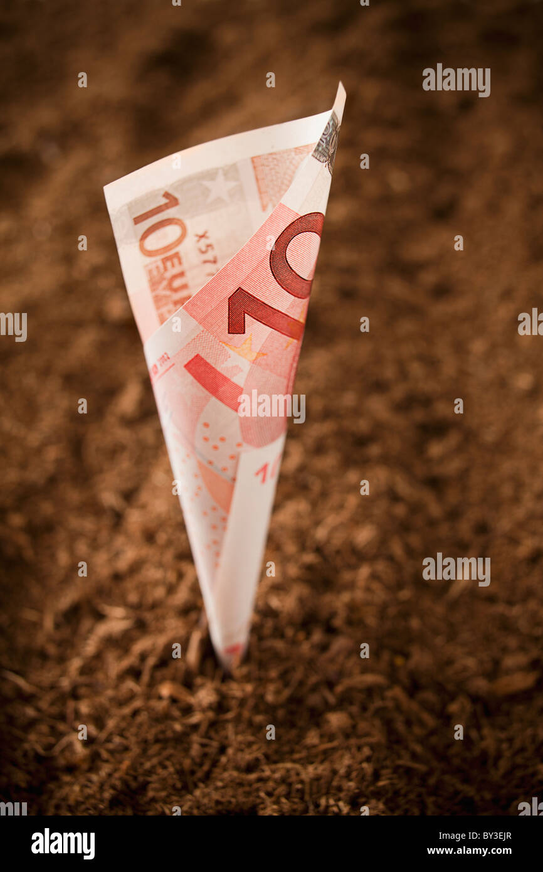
Input: Give me the depth of the rolled euro banknote seen at column 226, row 331. In cm, please.
Output: 15.3 centimeters
